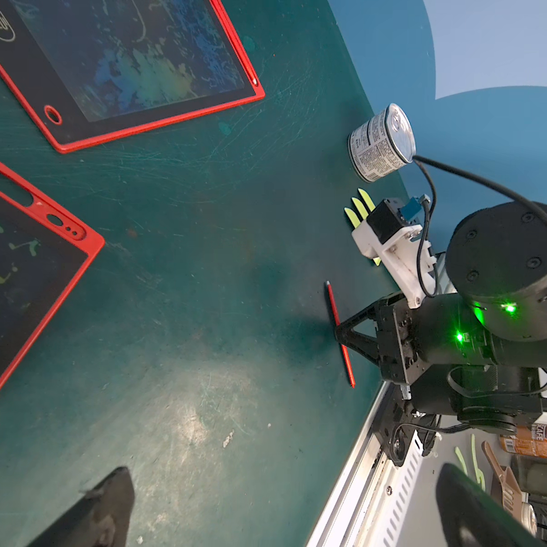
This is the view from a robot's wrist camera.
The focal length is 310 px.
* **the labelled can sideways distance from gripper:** 121 mm to the right
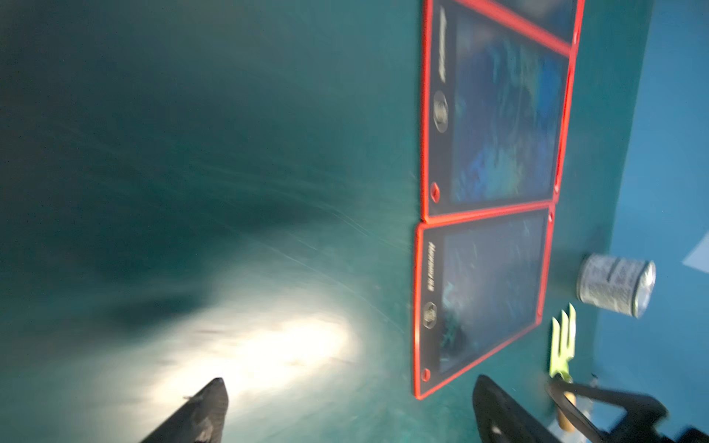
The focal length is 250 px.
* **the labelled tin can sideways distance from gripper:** 351 mm to the right
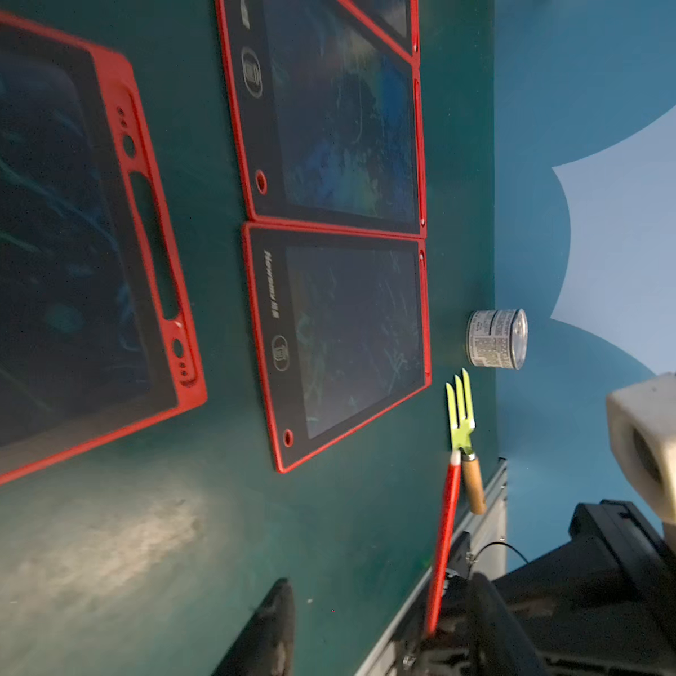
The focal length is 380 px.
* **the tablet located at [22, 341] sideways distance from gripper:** 130 mm to the left
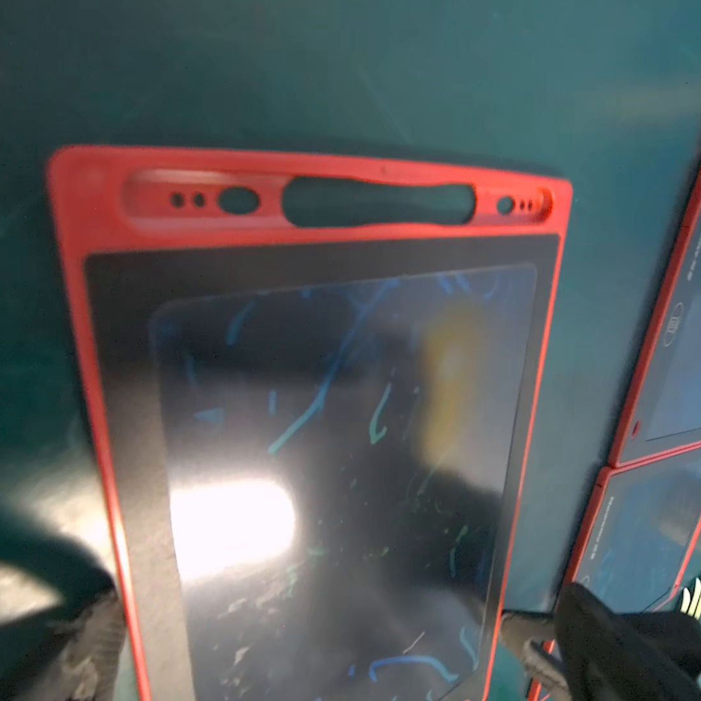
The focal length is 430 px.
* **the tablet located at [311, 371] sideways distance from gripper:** 7 mm to the left
